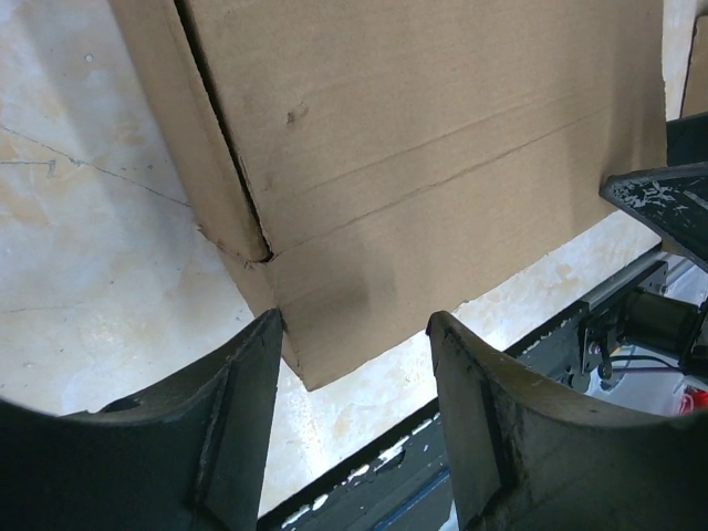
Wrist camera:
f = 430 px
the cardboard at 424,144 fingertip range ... 0.065m.
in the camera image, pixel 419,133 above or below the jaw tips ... Above.
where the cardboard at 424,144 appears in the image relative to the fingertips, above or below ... Above.
